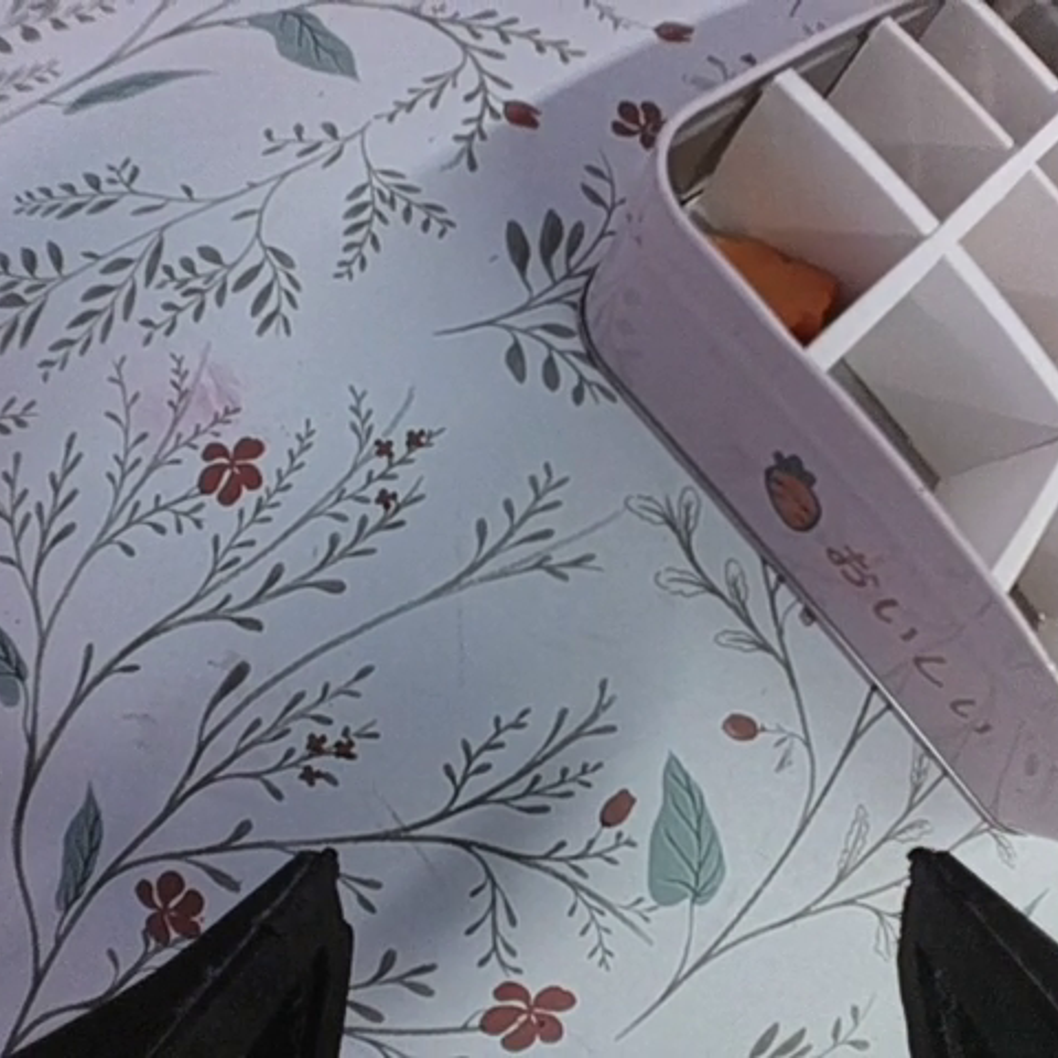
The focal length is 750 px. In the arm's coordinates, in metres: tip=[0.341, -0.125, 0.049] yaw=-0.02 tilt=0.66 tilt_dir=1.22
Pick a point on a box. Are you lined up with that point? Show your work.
Box: pixel (1032, 479)
Spot straight below the gripper: (564, 821)
Error right in the image ≈ 0.074 m
Error up in the image ≈ 0.062 m
Image right, in the arm's axes = (cos(yaw), sin(yaw)) = (cos(-0.02), sin(-0.02)) = (1.000, -0.020)
Image up, in the arm's axes = (-sin(yaw), cos(yaw)) = (0.020, 1.000)
Move = error right × image right + error up × image up = 0.074 × (1.000, -0.020) + 0.062 × (0.020, 1.000) = (0.075, 0.061) m
Target = tip + move = (0.341, -0.125) + (0.075, 0.061) = (0.416, -0.064) m
Length of the move = √(0.075² + 0.061²) = 0.097 m
Lined up (within 0.02 m)? 0.097 ≥ 0.02, so no
